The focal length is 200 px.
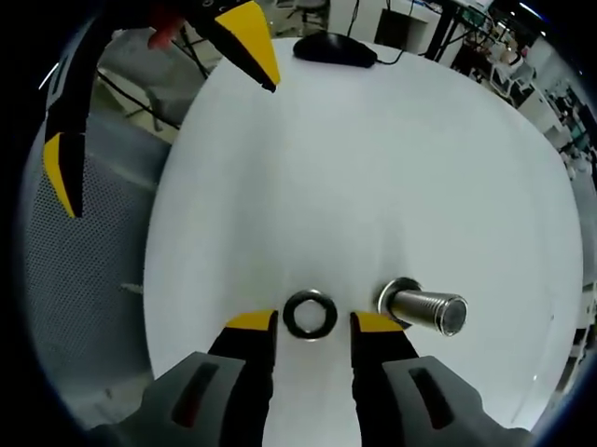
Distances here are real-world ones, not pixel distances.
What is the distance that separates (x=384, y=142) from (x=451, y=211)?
86mm

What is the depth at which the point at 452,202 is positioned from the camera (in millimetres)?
142

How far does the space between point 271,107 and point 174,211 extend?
0.441 ft

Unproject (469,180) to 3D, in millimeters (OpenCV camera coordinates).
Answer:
(169, -49, 147)

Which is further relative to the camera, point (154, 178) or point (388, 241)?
point (154, 178)

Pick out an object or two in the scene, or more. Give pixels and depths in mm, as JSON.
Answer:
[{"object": "white counter", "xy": [374, 168], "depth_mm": 149}, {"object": "big bolt", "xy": [425, 310], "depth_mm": 71}]

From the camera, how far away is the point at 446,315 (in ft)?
0.197

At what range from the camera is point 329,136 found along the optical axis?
15.7 centimetres

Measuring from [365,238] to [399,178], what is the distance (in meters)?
0.061

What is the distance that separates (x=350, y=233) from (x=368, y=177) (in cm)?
4.9

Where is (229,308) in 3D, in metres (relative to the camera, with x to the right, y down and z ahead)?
(-0.055, 0.058, 0.125)

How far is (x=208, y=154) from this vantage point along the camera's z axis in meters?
0.157

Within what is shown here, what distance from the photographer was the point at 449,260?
13.0cm

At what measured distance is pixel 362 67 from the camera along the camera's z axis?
0.618 feet

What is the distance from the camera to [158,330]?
11.9 centimetres

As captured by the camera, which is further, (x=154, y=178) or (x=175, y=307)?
(x=154, y=178)

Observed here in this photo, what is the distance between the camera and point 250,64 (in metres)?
0.063
